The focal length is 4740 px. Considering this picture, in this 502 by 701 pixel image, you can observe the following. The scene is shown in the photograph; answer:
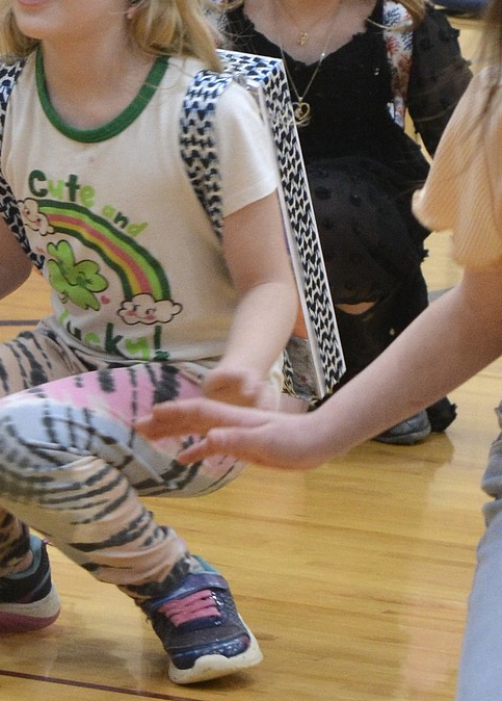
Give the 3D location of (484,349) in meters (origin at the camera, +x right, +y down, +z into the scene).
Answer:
(0.15, 0.00, 3.01)

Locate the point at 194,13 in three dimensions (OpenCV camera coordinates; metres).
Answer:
(-0.05, -0.30, 4.26)

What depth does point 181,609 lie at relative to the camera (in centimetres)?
410

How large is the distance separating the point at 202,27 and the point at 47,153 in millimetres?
211

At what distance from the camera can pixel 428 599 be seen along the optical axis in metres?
4.61

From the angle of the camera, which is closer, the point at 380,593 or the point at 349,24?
the point at 380,593

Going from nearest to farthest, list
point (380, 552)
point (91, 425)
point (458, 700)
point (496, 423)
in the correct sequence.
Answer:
point (458, 700) → point (91, 425) → point (380, 552) → point (496, 423)

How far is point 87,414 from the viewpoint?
13.2ft

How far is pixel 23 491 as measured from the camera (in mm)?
3948

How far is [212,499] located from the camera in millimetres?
5208

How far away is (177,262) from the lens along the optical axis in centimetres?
416

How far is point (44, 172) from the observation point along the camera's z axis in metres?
4.17

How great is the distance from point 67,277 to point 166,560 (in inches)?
11.2

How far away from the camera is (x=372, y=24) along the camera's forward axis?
18.7 ft

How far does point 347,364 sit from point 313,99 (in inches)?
16.6

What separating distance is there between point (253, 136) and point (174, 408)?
1.41 m

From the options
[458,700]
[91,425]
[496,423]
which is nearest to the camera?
[458,700]

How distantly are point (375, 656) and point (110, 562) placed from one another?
32cm

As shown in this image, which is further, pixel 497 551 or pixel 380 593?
pixel 380 593

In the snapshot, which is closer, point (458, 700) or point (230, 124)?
point (458, 700)

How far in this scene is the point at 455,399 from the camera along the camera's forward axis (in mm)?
6241

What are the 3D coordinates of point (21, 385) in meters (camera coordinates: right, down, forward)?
(-0.20, 0.03, 4.21)

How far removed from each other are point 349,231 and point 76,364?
150 centimetres
